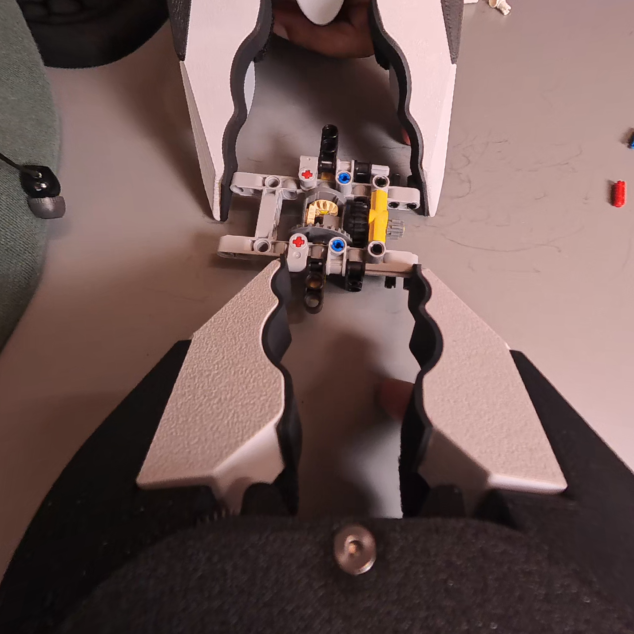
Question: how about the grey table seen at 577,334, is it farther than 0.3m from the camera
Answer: No.

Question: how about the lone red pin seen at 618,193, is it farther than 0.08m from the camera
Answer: Yes.

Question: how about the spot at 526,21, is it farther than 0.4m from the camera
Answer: No.

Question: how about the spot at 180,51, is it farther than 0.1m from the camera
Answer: Yes.

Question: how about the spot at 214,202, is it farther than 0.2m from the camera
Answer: No.

